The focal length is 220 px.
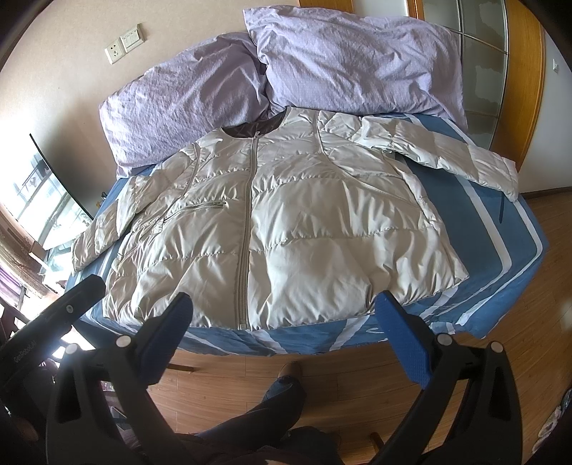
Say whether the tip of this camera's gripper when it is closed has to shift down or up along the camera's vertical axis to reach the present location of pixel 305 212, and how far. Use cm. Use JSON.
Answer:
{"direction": "up", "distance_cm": 6.2}

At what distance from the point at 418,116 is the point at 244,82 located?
0.517 metres

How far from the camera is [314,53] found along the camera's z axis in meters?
0.422

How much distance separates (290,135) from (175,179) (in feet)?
0.959

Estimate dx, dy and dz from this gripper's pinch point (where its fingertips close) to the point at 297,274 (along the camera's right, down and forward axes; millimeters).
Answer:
(12, 9, 103)

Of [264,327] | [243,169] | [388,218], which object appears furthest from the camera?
[243,169]

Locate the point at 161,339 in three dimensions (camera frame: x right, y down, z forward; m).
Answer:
(-0.049, 0.043, 0.070)

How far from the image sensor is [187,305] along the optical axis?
0.098 meters

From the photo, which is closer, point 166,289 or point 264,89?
point 166,289

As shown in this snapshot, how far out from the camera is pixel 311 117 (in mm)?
506

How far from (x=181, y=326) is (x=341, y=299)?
0.160 metres

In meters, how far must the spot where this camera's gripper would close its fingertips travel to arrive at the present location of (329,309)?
0.097

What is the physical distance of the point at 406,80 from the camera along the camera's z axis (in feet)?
1.443

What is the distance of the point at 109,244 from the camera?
1.344 ft

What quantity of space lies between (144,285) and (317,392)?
74.9 cm

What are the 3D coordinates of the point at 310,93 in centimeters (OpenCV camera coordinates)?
(6.6, -36.8, 49.9)

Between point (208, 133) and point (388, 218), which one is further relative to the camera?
point (208, 133)

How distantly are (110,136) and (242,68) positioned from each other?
52.0cm

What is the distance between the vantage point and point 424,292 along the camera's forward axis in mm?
195

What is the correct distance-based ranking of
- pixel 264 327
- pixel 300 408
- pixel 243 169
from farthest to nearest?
pixel 300 408 → pixel 243 169 → pixel 264 327

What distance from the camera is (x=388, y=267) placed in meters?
0.221

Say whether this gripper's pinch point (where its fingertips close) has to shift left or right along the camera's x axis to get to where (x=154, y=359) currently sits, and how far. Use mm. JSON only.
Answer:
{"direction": "left", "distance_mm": 50}

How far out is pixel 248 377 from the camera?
0.801 meters

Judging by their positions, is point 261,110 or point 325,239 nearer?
point 325,239

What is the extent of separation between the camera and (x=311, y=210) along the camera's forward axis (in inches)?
11.40

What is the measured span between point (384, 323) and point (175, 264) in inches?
10.59

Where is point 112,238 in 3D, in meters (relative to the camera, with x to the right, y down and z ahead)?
(-0.420, 0.016, 0.411)
